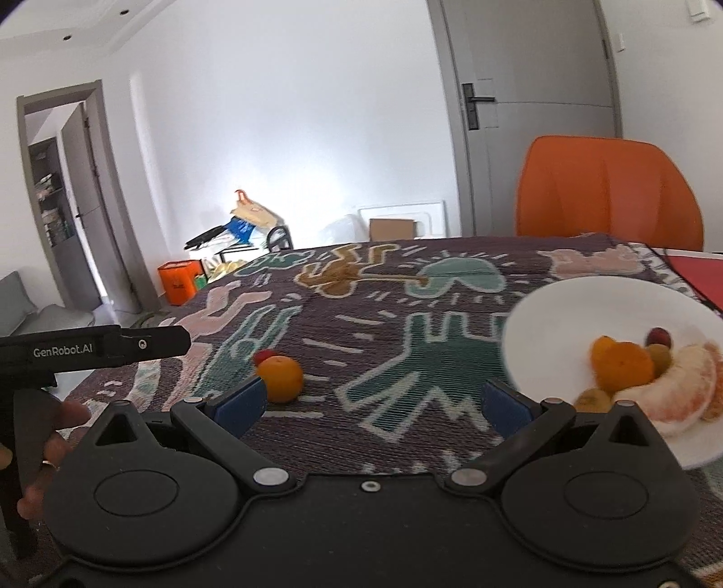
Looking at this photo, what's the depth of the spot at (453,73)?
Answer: Maybe 128.5 centimeters.
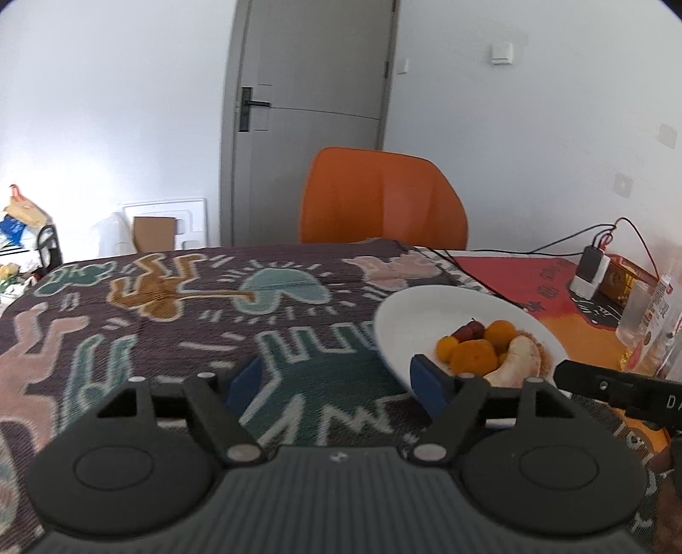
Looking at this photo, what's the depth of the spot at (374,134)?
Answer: Maybe 162.5 centimeters.
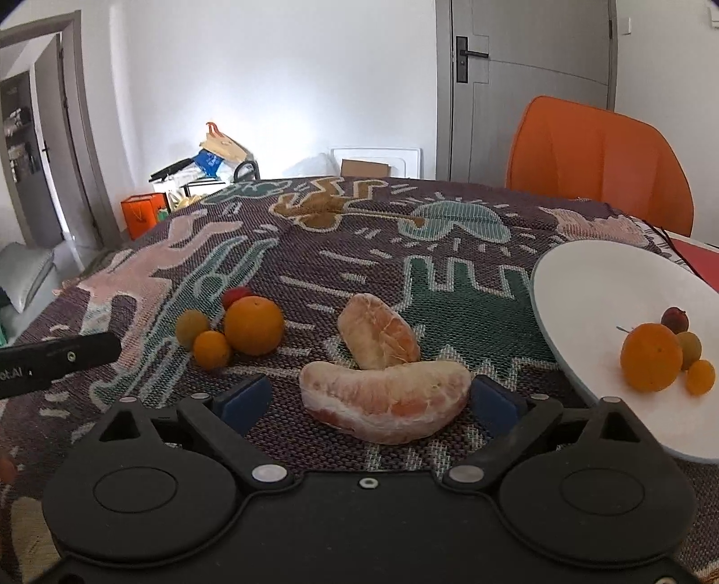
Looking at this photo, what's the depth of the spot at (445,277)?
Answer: Maybe 24.8 centimeters.
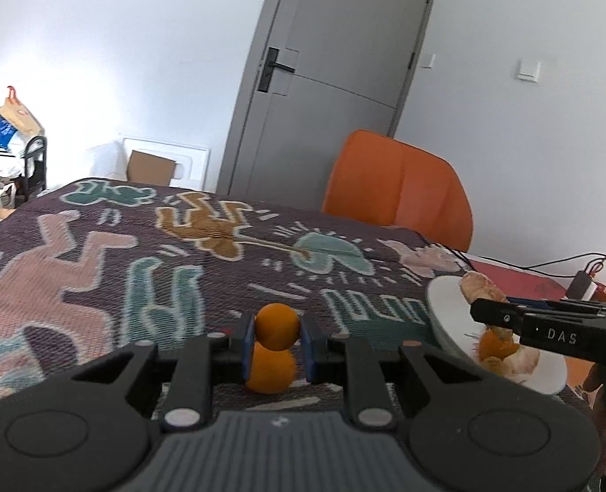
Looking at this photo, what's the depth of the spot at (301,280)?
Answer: Maybe 35.0 centimeters.
